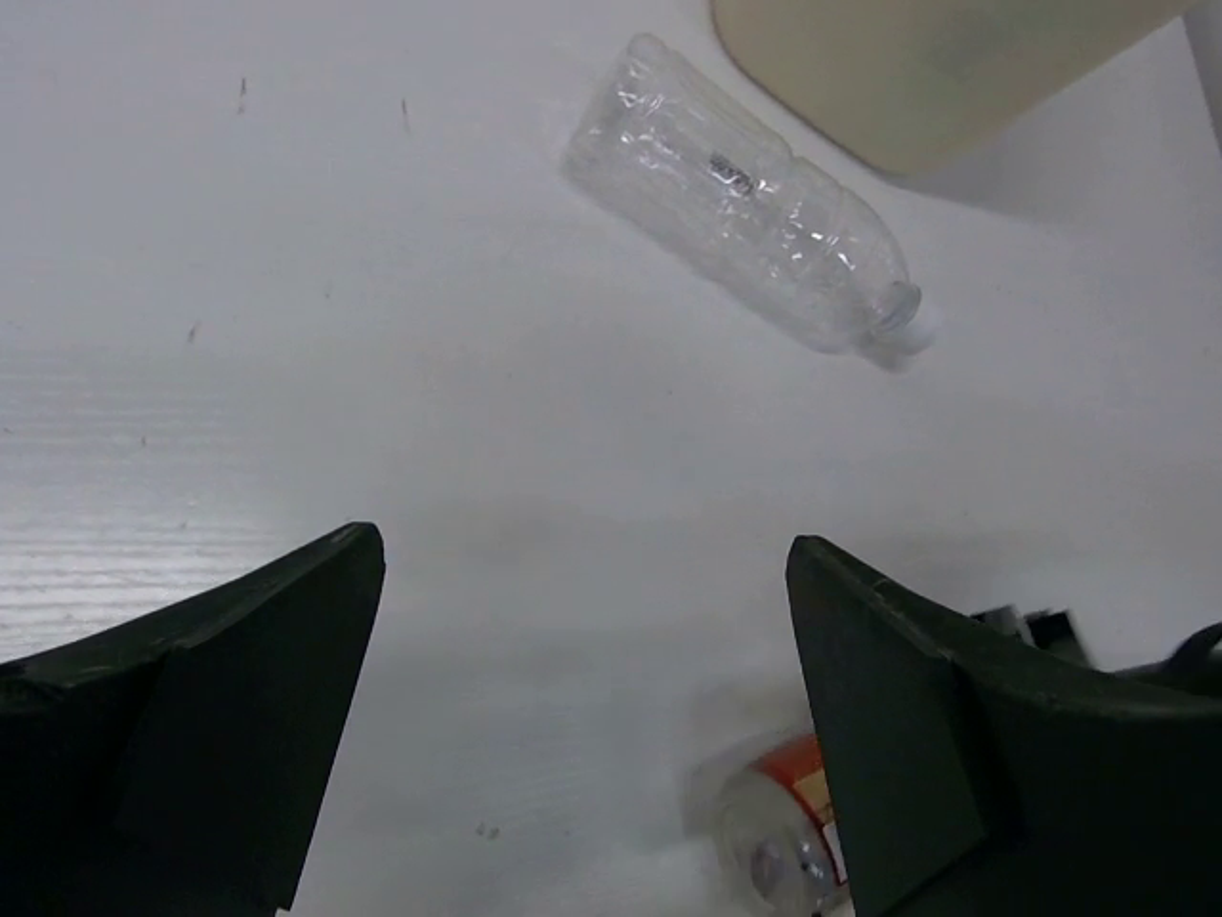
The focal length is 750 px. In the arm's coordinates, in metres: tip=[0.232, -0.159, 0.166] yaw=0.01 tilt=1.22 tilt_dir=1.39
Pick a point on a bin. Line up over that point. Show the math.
Bin: at (917, 58)
Spot straight below the gripper: (411, 614)
Offset right in the picture ~ 0.210 m
Offset up in the picture ~ 0.278 m
Picture right, in the arm's axes = (cos(yaw), sin(yaw)) = (cos(0.01), sin(0.01)) = (1.000, 0.010)
Picture up, in the arm's axes = (-sin(yaw), cos(yaw)) = (-0.010, 1.000)
Move = offset right * picture right + offset up * picture up = 0.210 * (1.000, 0.010) + 0.278 * (-0.010, 1.000) = (0.207, 0.280) m
Goal = tip + move = (0.232, -0.159) + (0.207, 0.280) = (0.439, 0.121) m
Distance to move = sqrt(0.207**2 + 0.280**2) = 0.348 m
Lined up before the move (within 0.02 m)? 0.348 >= 0.02, so no
